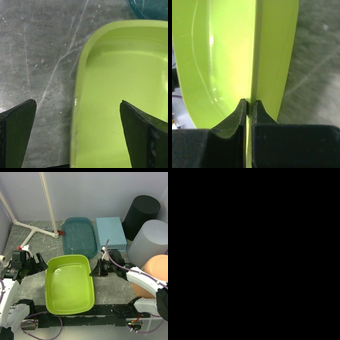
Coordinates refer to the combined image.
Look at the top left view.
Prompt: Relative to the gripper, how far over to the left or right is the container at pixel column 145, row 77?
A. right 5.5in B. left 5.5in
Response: A

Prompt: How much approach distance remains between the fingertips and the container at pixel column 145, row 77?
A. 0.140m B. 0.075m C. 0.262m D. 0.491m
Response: A

